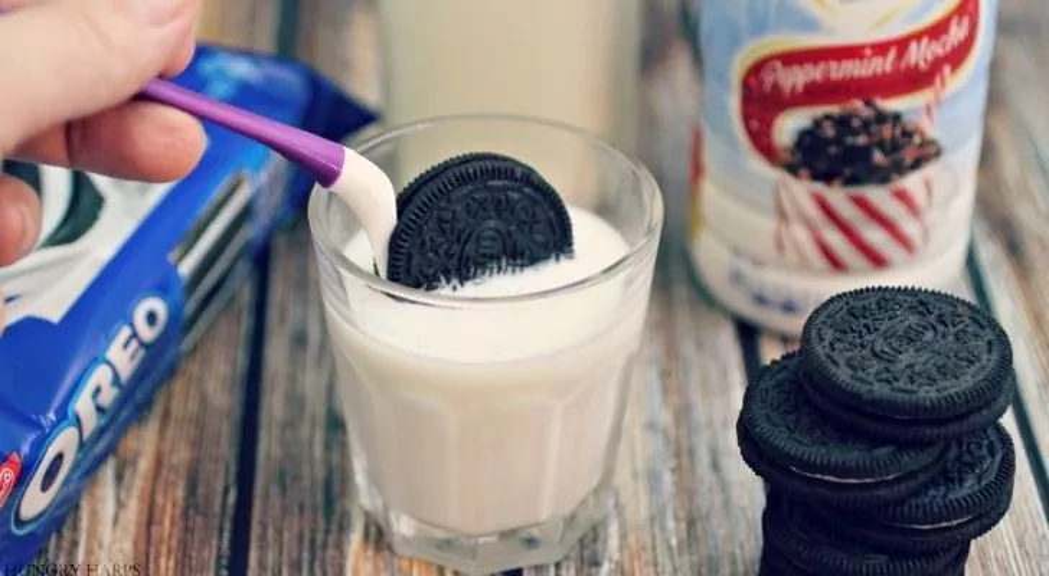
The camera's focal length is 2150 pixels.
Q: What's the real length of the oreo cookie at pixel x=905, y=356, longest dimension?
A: I'd guess 45 mm.
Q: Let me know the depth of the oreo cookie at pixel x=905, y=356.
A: About 464 mm.
